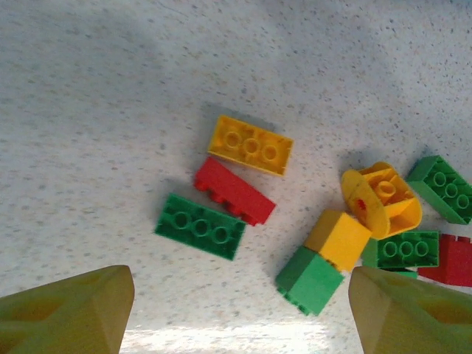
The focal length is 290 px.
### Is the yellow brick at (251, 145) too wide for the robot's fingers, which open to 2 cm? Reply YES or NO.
YES

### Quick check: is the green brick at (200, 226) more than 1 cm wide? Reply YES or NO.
YES

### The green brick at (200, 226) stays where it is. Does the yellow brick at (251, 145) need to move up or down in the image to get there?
Down

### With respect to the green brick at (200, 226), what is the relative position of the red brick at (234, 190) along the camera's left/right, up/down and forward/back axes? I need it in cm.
Right by 2.6 cm / up by 2.8 cm / back by 0.7 cm

